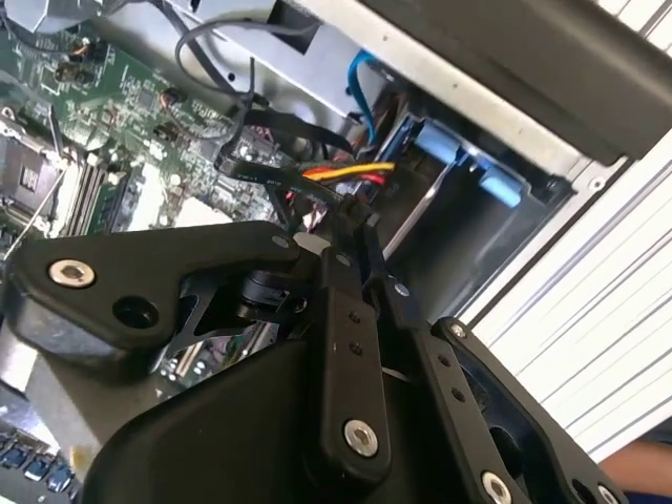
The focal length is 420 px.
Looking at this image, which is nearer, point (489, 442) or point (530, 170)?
point (489, 442)

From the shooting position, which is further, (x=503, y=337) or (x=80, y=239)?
(x=503, y=337)

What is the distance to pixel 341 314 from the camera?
0.089 meters

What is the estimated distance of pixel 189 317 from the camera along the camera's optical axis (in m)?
0.091

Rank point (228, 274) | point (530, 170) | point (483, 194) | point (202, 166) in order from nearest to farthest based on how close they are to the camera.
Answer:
point (228, 274)
point (530, 170)
point (483, 194)
point (202, 166)

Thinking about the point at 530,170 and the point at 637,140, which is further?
the point at 530,170

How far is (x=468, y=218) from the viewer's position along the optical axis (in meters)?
0.252

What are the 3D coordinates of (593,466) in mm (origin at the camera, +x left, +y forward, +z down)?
(-53, 84, 44)

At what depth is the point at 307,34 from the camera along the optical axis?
20.5 cm

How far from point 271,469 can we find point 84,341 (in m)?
0.034

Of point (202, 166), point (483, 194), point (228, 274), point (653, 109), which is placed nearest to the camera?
point (228, 274)

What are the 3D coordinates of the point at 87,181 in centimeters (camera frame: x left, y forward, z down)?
(20.6, 34.2, -5.9)

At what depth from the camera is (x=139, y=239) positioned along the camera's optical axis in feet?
0.275

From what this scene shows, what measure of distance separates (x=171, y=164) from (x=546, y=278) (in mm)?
325

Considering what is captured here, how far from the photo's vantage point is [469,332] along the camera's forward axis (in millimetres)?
116

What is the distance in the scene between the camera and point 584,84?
135mm

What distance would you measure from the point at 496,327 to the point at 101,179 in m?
0.362

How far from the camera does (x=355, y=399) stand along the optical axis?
0.228 ft

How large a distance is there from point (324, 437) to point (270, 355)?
2.4cm

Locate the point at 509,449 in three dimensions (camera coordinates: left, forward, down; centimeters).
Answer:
(-3.9, 9.3, 4.5)

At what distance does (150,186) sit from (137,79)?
84 millimetres

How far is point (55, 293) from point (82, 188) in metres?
0.337

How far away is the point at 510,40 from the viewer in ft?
0.437
